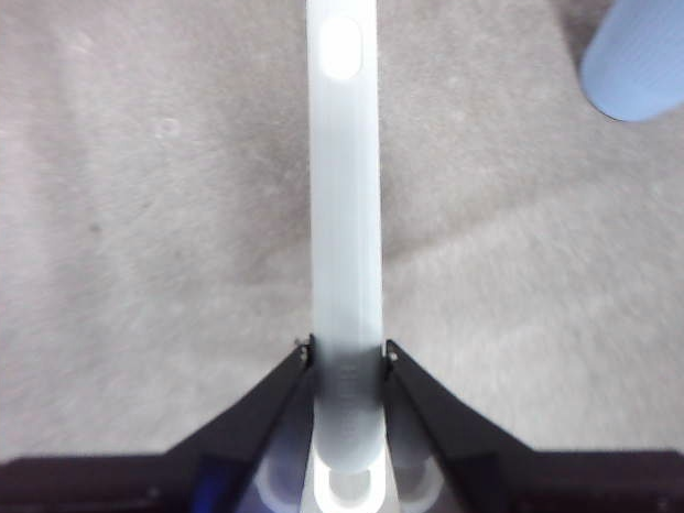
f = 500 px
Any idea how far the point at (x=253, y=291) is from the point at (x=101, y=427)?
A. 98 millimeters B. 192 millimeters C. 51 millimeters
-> A. 98 millimeters
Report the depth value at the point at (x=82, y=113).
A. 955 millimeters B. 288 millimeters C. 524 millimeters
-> B. 288 millimeters
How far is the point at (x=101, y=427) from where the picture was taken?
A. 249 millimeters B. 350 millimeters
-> A. 249 millimeters
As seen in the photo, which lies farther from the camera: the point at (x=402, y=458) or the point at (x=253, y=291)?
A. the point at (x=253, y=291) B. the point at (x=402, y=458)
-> A. the point at (x=253, y=291)
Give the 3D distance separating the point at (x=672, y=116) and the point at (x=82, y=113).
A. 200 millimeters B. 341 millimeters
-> B. 341 millimeters
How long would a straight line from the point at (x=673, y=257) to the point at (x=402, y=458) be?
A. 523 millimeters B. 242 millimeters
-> B. 242 millimeters
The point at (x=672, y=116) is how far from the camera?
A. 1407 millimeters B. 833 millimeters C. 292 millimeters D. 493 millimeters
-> C. 292 millimeters
